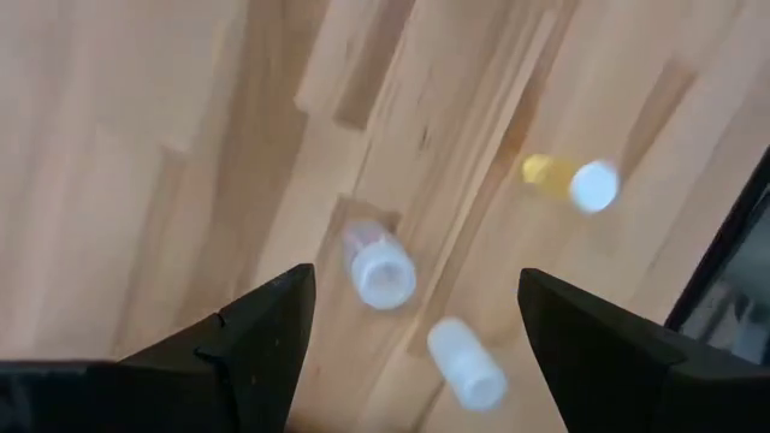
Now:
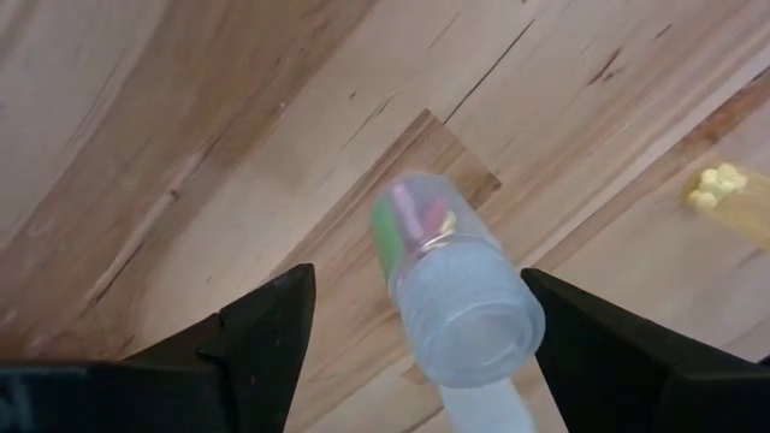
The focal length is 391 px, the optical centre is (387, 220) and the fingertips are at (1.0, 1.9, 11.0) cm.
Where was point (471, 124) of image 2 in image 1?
[367, 192]
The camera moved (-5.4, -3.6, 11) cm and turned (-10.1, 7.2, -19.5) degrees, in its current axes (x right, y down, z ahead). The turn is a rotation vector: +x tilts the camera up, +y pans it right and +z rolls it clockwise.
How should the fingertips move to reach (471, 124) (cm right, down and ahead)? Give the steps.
Match in image 1: (367, 192)
Lens distortion: small
Without the rotation = (367, 192) rotated by (10.1, -7.2, 19.5) degrees = (340, 108)
Disparity in x = 340 - 471 = -131 px
Pixels from centre = 340 - 387 = -47 px
Depth = (focal length * move right - pixels from centre * move ahead) / disparity = (391 * (-5.4) - (-47) * 11) / (-131) = (-2111.4 - (-517)) / (-131) = -1594.4 / (-131) = 12.2 cm
Right of the camera = (x - centre x) * depth / focal length = (471 - 387) * 12.2 / 391 = 2.6 cm
Down from the camera = (y - centre y) * depth / focal length = (124 - 220) * 12.2 / 391 = -3.0 cm
Offset = (right, down, depth) - fingertips = (2.6, -3.0, 12.2) - (1.0, 1.9, 11.0) = (1.6, -4.9, 1.2) cm
Between the fingers? no
